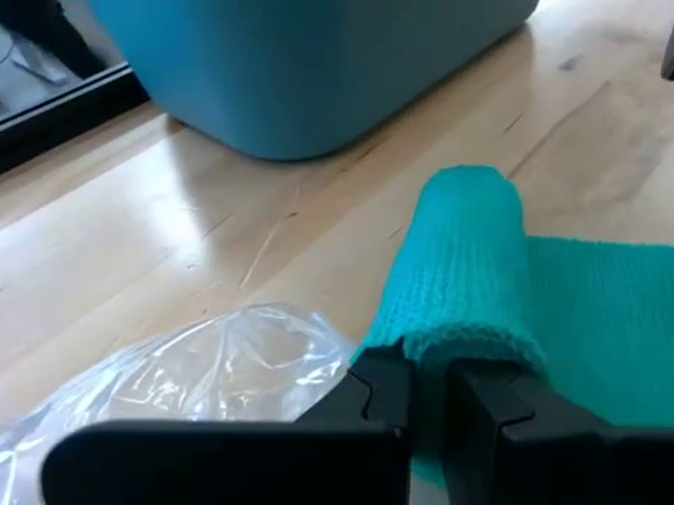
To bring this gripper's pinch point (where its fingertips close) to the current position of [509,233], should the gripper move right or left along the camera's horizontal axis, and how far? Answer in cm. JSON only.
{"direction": "right", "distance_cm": 2.7}

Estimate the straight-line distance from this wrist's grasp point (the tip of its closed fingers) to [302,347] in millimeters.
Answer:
51

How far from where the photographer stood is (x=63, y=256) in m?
0.20

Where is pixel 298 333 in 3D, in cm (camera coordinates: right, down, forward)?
(-1.2, 2.7, 15.2)

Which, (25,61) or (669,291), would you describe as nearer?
(669,291)

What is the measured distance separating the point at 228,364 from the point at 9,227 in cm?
14.6

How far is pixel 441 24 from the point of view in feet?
0.70

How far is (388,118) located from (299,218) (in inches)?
3.28

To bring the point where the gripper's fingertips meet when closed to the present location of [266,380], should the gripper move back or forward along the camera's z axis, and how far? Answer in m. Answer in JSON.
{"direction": "forward", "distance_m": 0.036}

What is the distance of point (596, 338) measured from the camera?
0.13 metres

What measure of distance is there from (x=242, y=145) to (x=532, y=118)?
0.468ft

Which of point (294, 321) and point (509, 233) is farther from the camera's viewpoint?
point (294, 321)

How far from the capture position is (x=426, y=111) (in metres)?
0.24

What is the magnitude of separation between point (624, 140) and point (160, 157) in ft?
0.75

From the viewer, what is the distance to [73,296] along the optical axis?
182mm

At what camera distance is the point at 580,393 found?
118 millimetres

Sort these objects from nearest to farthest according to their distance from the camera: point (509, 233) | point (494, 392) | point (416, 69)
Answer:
point (494, 392) → point (509, 233) → point (416, 69)

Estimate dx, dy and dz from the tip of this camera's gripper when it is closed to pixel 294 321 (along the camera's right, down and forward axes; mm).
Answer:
(-33, 4, 47)

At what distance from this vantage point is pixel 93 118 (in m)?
0.28

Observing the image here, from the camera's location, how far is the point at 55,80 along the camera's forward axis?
2.70 meters

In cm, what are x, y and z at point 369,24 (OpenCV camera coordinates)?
(1.3, -9.1, 18.0)

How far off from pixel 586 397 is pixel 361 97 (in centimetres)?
15.0

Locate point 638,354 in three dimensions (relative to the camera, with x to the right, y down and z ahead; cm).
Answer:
(8.6, 2.9, 12.3)

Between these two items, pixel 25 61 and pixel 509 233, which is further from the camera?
pixel 25 61

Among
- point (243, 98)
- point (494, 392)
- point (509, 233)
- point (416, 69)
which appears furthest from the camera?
point (416, 69)

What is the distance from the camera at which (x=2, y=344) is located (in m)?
0.17

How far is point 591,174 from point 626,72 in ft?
0.32
